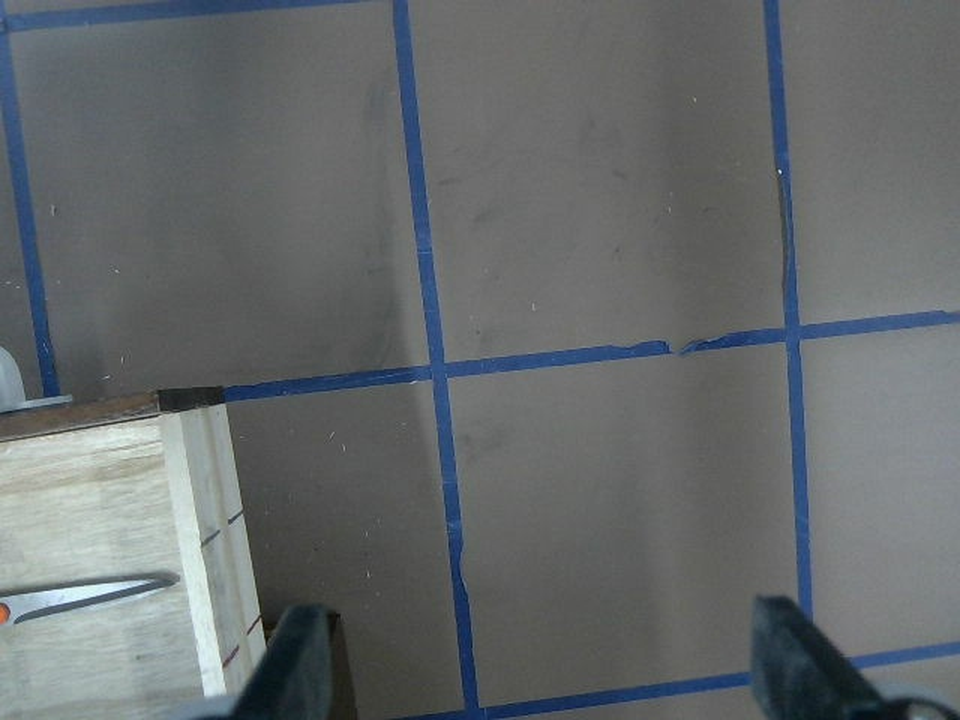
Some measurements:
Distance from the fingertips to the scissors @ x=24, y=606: twenty-nine centimetres.
